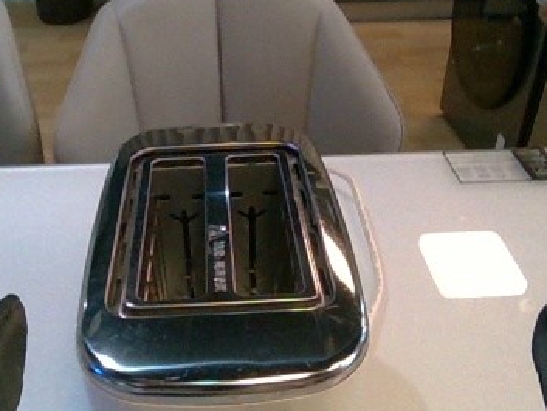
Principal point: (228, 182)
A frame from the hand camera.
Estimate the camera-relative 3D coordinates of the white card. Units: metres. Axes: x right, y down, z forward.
(0.253, 0.081, 0.633)
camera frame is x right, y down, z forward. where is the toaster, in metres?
(-0.004, 0.066, 0.310)
